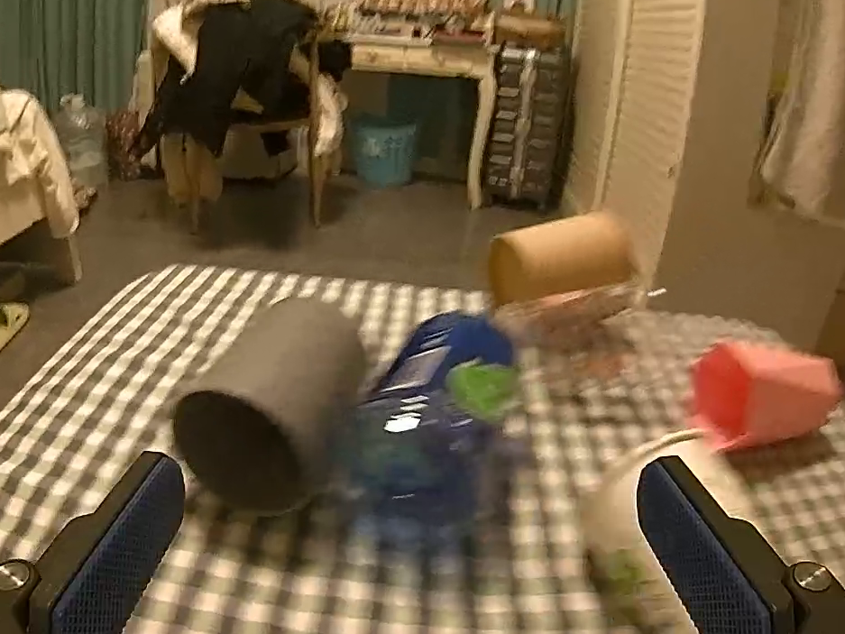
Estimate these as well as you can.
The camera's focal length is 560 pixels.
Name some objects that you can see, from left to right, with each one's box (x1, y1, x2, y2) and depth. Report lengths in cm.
1. wooden chair: [164, 37, 335, 234], 184.8 cm
2. gray cylinder: [173, 299, 367, 515], 26.6 cm
3. blue plastic bottle: [349, 312, 513, 551], 20.3 cm
4. blue trash can: [352, 117, 418, 188], 247.5 cm
5. black suitcase: [484, 45, 571, 208], 225.6 cm
6. brown cardboard roll: [488, 212, 637, 307], 38.3 cm
7. clear plastic bag: [493, 282, 646, 393], 31.5 cm
8. pink plastic cup: [692, 341, 842, 451], 27.3 cm

